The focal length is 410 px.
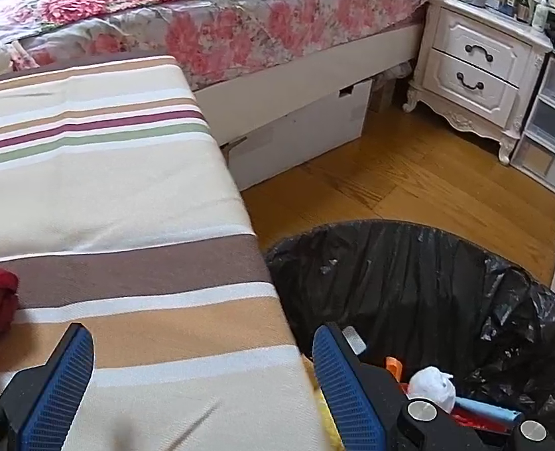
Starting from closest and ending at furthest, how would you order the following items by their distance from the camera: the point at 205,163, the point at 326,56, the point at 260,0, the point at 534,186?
the point at 205,163 → the point at 260,0 → the point at 326,56 → the point at 534,186

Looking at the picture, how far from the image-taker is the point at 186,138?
0.250 metres

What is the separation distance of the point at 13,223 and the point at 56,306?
65 mm

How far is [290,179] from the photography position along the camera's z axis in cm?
128.4

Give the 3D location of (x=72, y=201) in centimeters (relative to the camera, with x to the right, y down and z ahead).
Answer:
(-10.8, -1.3, 19.7)

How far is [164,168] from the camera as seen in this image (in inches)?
8.87

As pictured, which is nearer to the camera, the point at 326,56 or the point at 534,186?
the point at 326,56

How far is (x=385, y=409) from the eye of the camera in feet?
0.263

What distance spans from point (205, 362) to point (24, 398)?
0.269 ft

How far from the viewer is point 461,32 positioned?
1392 millimetres

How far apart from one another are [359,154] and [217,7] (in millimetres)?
848

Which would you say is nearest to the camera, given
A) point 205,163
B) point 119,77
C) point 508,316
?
point 205,163

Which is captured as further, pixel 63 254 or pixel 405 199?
pixel 405 199

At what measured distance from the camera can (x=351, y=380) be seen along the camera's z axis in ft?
0.303

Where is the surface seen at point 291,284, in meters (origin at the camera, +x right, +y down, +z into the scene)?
(0.011, 0.043, 0.299)

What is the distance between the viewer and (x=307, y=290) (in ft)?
1.008

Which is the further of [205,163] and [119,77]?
[119,77]

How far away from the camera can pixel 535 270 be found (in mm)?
1124

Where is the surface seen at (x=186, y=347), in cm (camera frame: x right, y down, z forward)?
(-3.4, 4.6, 14.8)

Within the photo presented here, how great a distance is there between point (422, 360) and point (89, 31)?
61.8 centimetres

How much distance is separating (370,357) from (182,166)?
21.0 centimetres

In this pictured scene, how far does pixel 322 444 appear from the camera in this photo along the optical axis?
0.127m

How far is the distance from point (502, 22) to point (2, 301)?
5.652ft
